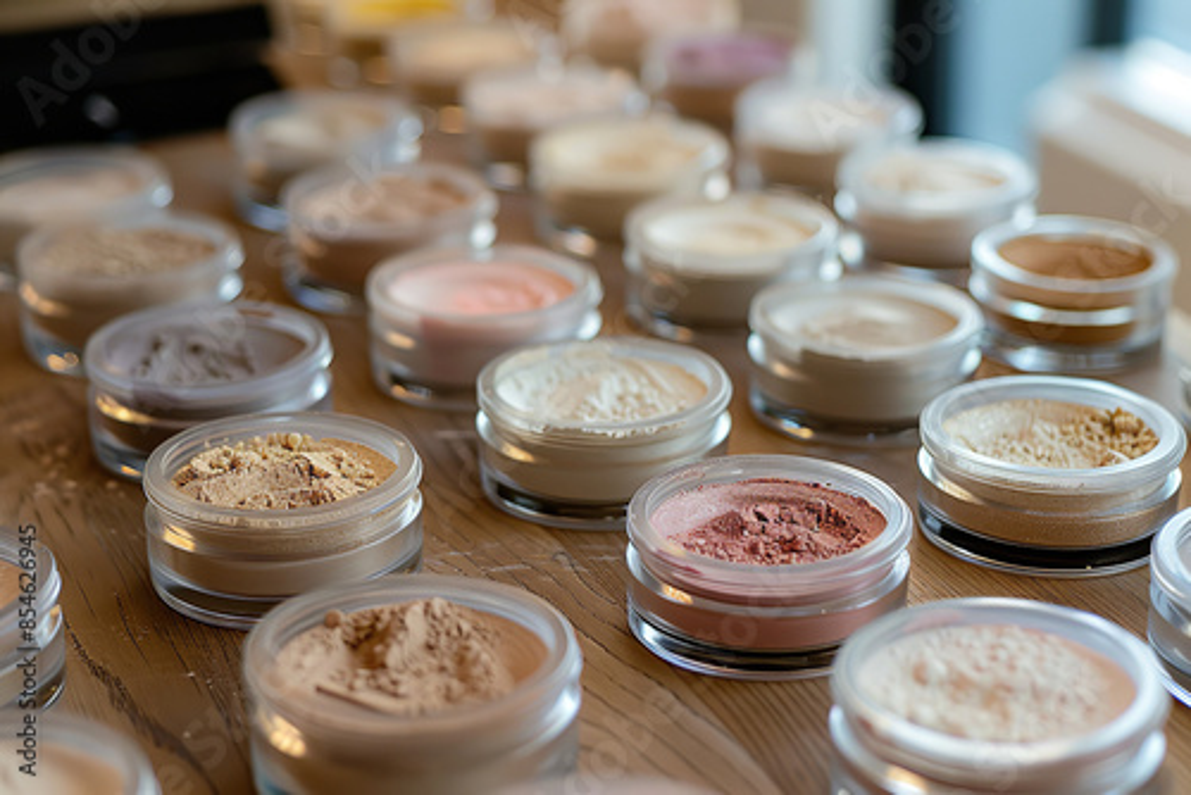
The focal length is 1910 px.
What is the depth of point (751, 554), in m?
0.332
